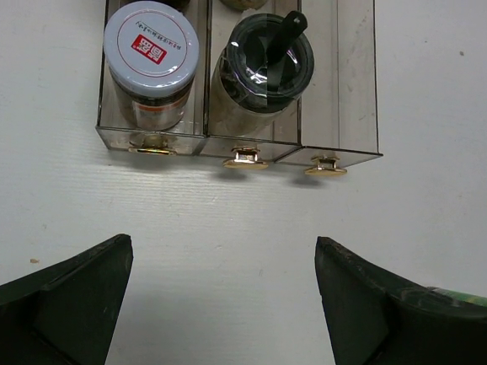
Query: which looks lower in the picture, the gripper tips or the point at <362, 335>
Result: In the picture, the point at <362, 335> appears lower than the gripper tips.
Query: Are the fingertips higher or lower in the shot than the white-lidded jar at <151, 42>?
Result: In the shot, the fingertips appear lower than the white-lidded jar at <151, 42>.
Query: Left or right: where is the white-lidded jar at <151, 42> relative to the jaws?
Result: The white-lidded jar at <151, 42>? left.
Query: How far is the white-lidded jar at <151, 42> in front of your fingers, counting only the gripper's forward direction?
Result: 134 mm along the approach axis.
